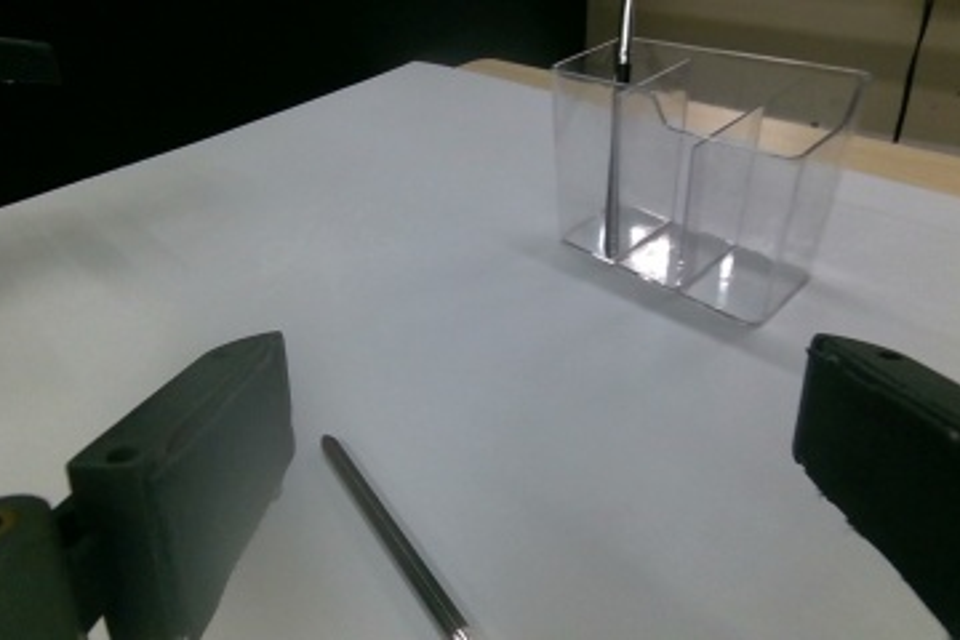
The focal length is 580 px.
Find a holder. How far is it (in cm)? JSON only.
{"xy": [700, 148], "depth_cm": 24.1}
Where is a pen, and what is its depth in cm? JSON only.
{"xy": [425, 585], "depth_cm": 19.0}
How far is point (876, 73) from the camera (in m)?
1.24
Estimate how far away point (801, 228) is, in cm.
24.7
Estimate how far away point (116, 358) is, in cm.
30.5
